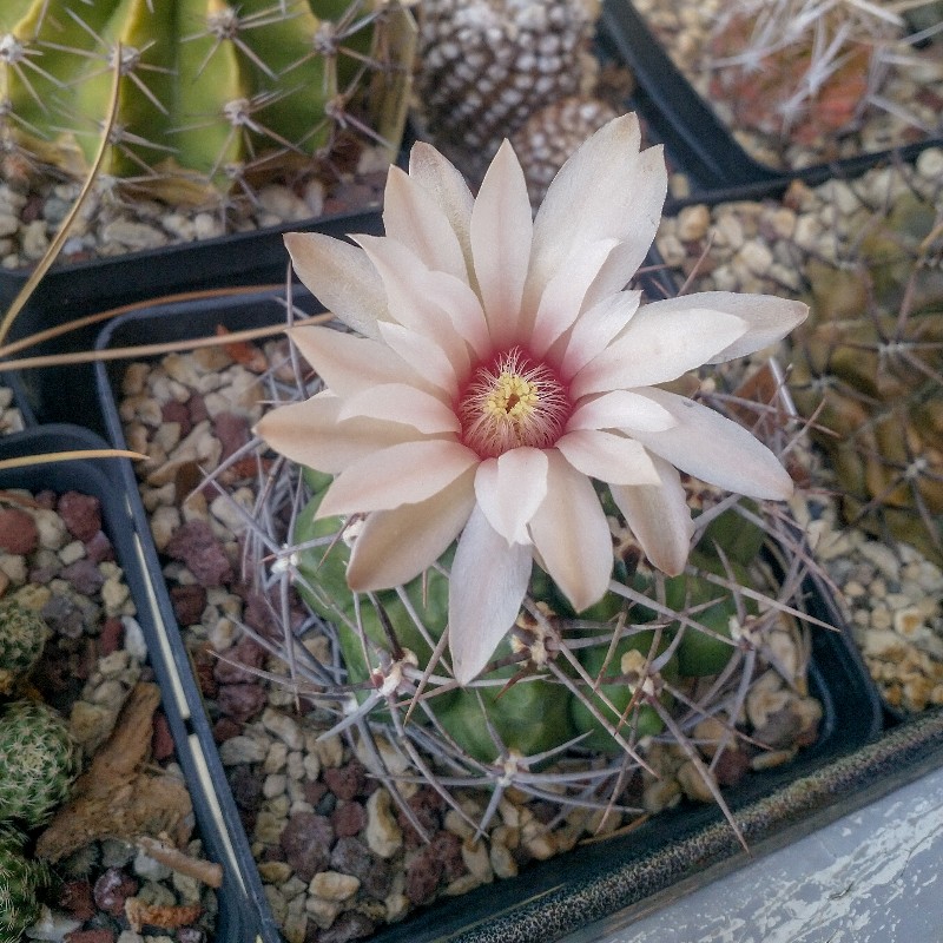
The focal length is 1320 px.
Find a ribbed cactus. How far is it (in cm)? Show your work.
Position in the image: (543, 644)
Opposite edges: (338, 640), (734, 647)
Apparent span = sqrt((734 - 338)^2 + (647 - 640)^2) = 396 px
True span ≈ 5.1 cm
Depth = focal length * true span / apparent span = 1320 * 5.1 / 396 = 17.0 cm
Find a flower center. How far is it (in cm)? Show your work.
Position in the image: (512, 406)
Opposite edges: (462, 424), (564, 386)
Apparent span = sqrt((564 - 462)^2 + (424 - 386)^2) = 109 px
True span ≈ 1.3 cm
Depth = focal length * true span / apparent span = 1320 * 1.3 / 109 = 15.7 cm
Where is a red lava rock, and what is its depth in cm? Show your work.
Position in the image: (307, 843)
Opposite edges: (307, 812), (307, 882)
Apparent span = 882 - 812 = 70 px
True span ≈ 1.0 cm
Depth = focal length * true span / apparent span = 1320 * 1.0 / 70 = 18.9 cm
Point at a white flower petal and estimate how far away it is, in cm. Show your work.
Position in the image: (502, 243)
Opposite edges: (500, 344), (505, 142)
Apparent span = sqrt((505 - 500)^2 + (344 - 142)^2) = 202 px
True span ≈ 2.3 cm
Depth = focal length * true span / apparent span = 1320 * 2.3 / 202 = 15.0 cm
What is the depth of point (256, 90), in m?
0.208
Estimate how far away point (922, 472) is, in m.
0.221
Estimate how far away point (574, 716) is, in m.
0.176
